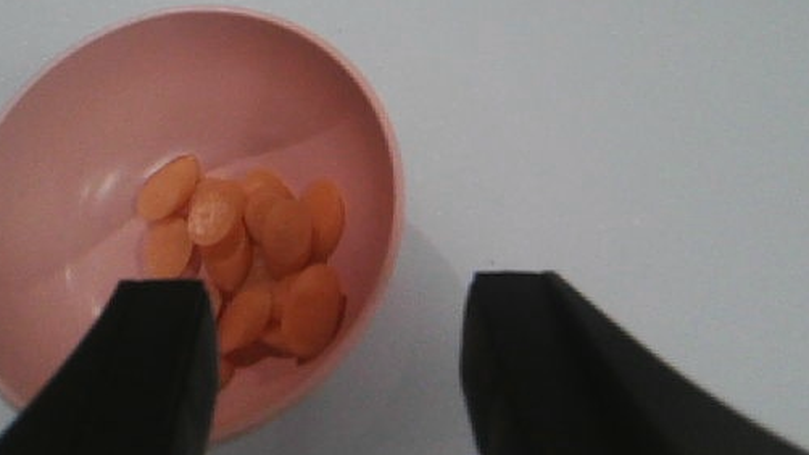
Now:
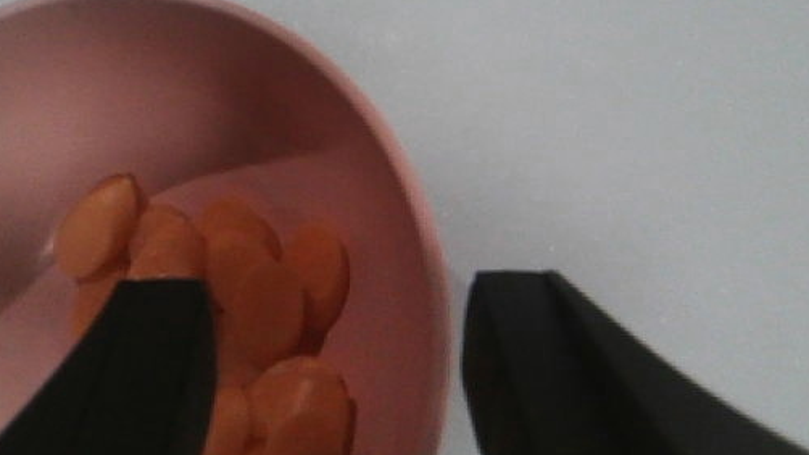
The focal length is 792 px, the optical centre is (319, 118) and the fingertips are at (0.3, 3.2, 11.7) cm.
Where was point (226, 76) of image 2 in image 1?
[266, 77]
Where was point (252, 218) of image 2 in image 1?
[278, 182]
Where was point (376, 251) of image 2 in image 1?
[367, 198]
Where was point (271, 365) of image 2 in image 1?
[287, 275]
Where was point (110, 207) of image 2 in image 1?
[178, 174]
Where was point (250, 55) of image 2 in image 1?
[285, 58]
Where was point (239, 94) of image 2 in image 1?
[274, 91]
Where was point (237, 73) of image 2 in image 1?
[275, 74]
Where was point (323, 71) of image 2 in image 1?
[339, 64]
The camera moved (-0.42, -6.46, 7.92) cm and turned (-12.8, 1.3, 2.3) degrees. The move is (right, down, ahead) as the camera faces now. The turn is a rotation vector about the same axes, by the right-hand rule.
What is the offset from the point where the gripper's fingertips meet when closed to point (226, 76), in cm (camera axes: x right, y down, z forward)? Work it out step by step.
Match in image 1: (266, 77)
Lens distortion: small
Corrected for the turn = (266, 77) rotated by (12.8, -1.3, -2.3) degrees = (240, -103)
Shift in y = -103 - 76 = -179 px
Pixels from centre = -103 - 118 = -221 px
Depth = (focal length * move down - pixels from centre * move ahead) / shift = (792 * (-6.46) - (-221) * 7.92) / (-179) = (-5116.32 - (-1750.32)) / (-179) = -3366 / (-179) = 18.8 cm
Right of the camera = (x - centre x) * depth / focal length = (226 - 319) * 18.8 / 792 = -2.2 cm
Down from the camera = (y - centre y) * depth / focal length = (76 - 118) * 18.8 / 792 = -1.0 cm
From the fingertips = (right, down, depth) - fingertips = (-2.2, -1.0, 18.8) - (0.3, 3.2, 11.7) = (-2.5, -4.2, 7.1) cm
Would closing now pinch that exact spot? no
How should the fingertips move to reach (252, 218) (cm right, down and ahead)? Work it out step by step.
Match in image 1: (278, 182)
Lens distortion: small
Corrected for the turn = (278, 182) rotated by (12.8, -1.3, -2.3) degrees = (259, 6)
Shift in y = 6 - 218 = -212 px
Pixels from centre = 6 - 118 = -112 px
Depth = (focal length * move down - pixels from centre * move ahead) / shift = (792 * (-6.46) - (-112) * 7.92) / (-212) = (-5116.32 - (-887.04)) / (-212) = -4229.28 / (-212) = 19.9 cm
Right of the camera = (x - centre x) * depth / focal length = (252 - 319) * 19.9 / 792 = -1.7 cm
Down from the camera = (y - centre y) * depth / focal length = (218 - 118) * 19.9 / 792 = 2.5 cm
From the fingertips = (right, down, depth) - fingertips = (-1.7, 2.5, 19.9) - (0.3, 3.2, 11.7) = (-2.0, -0.7, 8.2) cm
Would closing now pinch that exact spot? no
